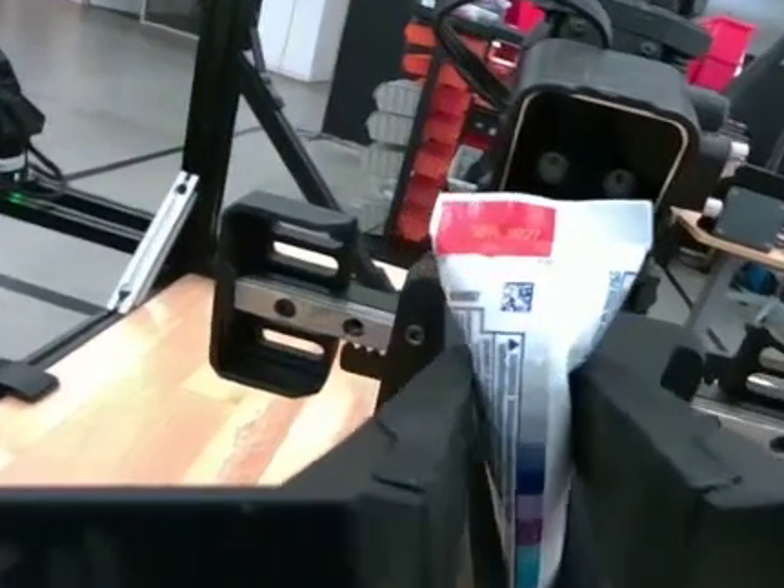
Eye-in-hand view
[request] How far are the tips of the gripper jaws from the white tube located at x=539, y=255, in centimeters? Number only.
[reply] 2.7
